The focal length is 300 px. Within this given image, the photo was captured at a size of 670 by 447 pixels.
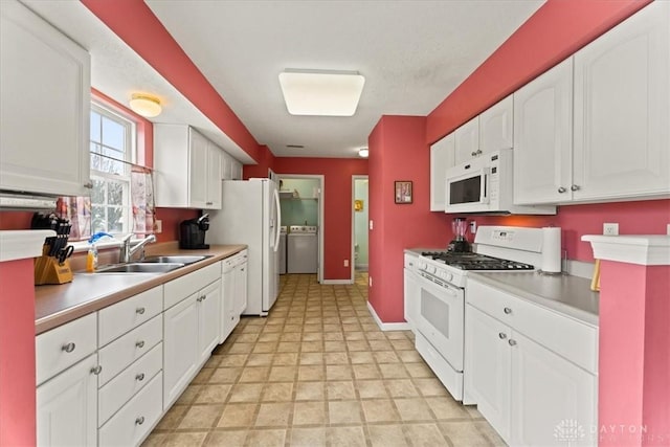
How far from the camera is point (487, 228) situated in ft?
8.51

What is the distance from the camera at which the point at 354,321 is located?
11.7ft

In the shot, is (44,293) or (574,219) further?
(574,219)

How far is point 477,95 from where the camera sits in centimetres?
230

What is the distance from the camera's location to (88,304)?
1158mm

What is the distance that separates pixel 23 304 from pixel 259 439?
135 cm

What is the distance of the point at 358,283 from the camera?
576 cm

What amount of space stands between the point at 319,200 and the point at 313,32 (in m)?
3.94

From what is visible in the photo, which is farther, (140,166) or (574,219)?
(140,166)

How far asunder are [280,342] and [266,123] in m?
2.52

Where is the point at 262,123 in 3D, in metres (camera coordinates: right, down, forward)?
(-0.89, -1.23, 3.66)

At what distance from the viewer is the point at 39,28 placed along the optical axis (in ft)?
4.05

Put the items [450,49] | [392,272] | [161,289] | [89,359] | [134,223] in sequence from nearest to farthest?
[89,359] < [161,289] < [450,49] < [134,223] < [392,272]

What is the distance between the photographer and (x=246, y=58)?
2164 mm

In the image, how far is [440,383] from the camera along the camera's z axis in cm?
222

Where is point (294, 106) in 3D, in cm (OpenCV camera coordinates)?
(-34, -98, 252)

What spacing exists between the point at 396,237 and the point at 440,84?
1568mm

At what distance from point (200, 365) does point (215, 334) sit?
0.33 m

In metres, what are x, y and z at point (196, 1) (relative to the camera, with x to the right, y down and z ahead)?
(-0.74, -1.18, 1.59)

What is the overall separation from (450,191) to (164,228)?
2.84m

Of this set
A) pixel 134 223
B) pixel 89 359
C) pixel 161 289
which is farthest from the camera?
pixel 134 223

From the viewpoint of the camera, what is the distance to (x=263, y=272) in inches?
147

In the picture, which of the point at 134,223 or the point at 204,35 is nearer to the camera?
the point at 204,35
